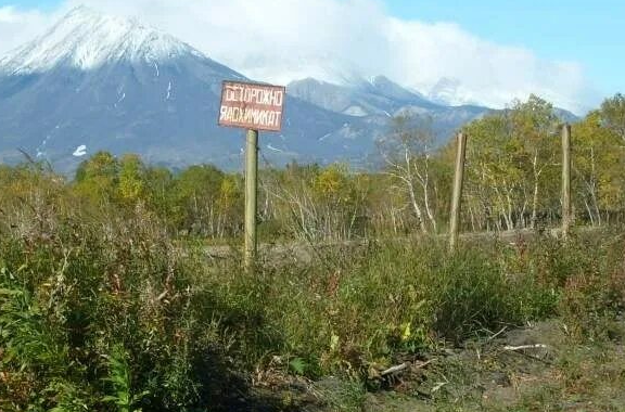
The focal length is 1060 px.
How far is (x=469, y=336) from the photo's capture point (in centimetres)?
969

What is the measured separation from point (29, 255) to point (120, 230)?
0.83 metres

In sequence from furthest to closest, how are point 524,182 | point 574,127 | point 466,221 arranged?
point 574,127
point 524,182
point 466,221

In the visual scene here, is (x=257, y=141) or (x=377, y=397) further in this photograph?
(x=257, y=141)

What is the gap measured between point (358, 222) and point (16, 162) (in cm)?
372

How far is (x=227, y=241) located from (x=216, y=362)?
6.78ft

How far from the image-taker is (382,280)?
9.42m

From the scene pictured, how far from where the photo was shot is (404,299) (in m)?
9.29

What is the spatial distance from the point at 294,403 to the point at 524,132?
1671 inches

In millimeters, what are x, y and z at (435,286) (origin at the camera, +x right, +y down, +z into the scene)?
(1108, 729, 9576)

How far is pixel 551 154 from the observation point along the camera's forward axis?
146ft

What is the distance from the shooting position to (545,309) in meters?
10.5

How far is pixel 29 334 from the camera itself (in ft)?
21.1

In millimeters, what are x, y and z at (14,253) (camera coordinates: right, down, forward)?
(-1993, 316, 7040)

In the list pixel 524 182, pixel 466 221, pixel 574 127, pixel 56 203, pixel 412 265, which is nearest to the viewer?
pixel 56 203

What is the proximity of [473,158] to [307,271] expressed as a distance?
41.4 m

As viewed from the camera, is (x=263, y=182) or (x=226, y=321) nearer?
(x=226, y=321)

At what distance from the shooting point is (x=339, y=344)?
332 inches

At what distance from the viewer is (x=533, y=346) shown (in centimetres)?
943

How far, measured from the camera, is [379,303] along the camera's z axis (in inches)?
360

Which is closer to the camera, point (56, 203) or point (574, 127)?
point (56, 203)

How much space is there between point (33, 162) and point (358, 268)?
314cm

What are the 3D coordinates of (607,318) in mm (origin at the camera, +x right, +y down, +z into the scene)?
(2852, 1090, 10346)
